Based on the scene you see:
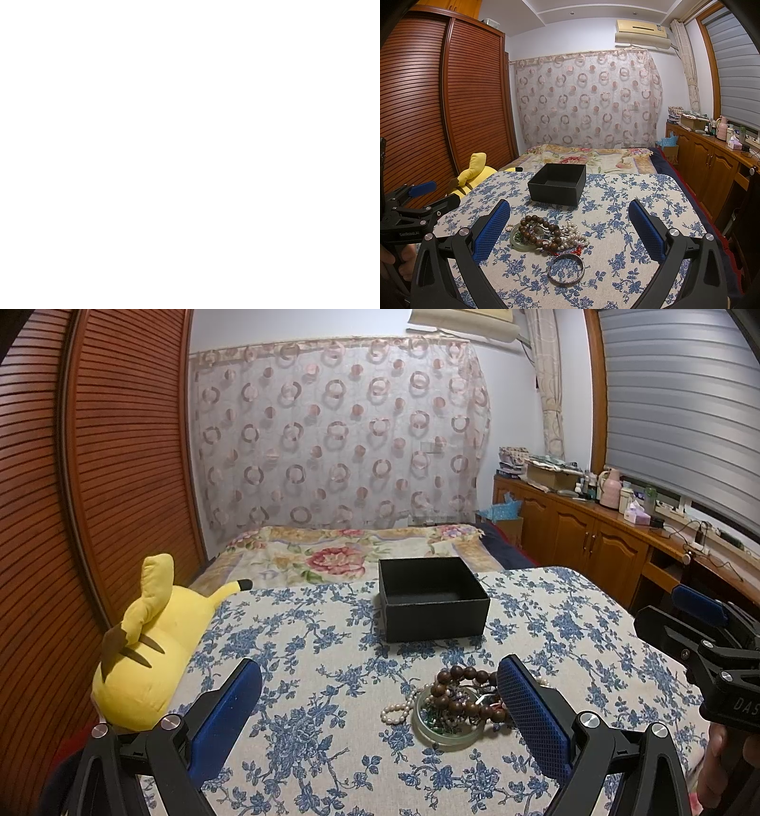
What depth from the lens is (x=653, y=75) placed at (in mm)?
1642

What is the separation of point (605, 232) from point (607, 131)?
2033 millimetres

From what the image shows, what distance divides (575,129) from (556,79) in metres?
0.850

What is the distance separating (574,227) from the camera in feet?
0.876

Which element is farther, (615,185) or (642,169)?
(642,169)

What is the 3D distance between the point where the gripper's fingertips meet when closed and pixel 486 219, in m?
0.074

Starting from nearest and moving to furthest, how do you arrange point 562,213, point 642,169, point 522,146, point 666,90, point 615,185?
point 562,213, point 615,185, point 642,169, point 666,90, point 522,146

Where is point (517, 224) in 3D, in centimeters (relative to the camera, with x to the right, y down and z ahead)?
(-11.2, 13.8, 28.0)

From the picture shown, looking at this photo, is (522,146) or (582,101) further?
(522,146)

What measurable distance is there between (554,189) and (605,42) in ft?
7.588

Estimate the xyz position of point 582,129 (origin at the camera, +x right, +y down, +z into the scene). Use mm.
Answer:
(210, -465, 2208)

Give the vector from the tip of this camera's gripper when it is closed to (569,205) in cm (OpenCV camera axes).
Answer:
(-0.1, 7.3, 21.8)

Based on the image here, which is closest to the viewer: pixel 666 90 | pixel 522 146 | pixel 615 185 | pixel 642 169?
pixel 615 185

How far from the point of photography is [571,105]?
6.913 feet

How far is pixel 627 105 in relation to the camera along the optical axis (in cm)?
192.8

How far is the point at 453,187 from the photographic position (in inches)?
21.51

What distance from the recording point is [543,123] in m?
2.289

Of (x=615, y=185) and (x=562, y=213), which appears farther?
(x=615, y=185)

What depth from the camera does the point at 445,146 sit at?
27.72 inches

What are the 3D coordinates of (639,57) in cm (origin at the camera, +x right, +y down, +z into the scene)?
(104.8, -152.9, 159.0)

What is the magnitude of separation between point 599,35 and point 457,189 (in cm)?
249.5

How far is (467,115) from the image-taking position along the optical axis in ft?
2.770

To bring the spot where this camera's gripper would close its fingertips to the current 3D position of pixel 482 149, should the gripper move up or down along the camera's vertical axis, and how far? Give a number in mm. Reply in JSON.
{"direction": "up", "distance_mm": 128}

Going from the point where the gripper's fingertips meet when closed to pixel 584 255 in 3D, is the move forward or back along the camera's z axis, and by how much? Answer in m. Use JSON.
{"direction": "forward", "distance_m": 0.088}

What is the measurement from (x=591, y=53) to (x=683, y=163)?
198.3 centimetres

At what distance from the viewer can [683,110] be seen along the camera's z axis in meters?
1.652

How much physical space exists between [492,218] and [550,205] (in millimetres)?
283
